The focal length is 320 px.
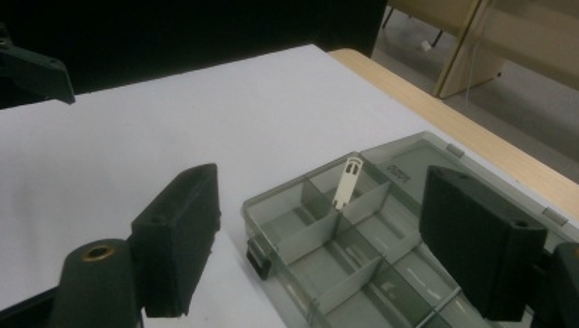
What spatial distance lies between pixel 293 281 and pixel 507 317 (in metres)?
0.165

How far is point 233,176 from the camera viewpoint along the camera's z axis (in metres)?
0.337

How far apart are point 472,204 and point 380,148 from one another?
280 mm

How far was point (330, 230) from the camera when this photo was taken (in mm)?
272

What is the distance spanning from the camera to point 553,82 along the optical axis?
1.981m

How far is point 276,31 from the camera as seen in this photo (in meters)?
0.732

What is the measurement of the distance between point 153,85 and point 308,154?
0.821 feet

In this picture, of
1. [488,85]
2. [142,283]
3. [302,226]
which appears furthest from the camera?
[488,85]

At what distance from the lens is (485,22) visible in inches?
55.87

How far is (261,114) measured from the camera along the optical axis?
0.420 m

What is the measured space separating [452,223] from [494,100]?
80.74 inches

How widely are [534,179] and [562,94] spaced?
2038 mm

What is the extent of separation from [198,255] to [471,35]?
1766 millimetres

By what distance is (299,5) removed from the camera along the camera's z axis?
73.8cm

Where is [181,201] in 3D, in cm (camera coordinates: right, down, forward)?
(-2.4, 0.8, 7.2)

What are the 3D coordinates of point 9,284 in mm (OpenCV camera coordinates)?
(-211, 91, 240)

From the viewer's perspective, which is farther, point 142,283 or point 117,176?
point 117,176

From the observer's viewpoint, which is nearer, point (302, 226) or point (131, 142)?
point (302, 226)

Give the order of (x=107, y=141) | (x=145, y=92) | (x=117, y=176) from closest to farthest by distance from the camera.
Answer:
(x=117, y=176) → (x=107, y=141) → (x=145, y=92)

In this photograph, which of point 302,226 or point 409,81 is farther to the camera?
point 409,81

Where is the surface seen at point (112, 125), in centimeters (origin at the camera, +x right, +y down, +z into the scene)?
(-21.3, -4.7, 38.2)

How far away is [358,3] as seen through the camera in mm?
918

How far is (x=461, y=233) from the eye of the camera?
0.260 feet
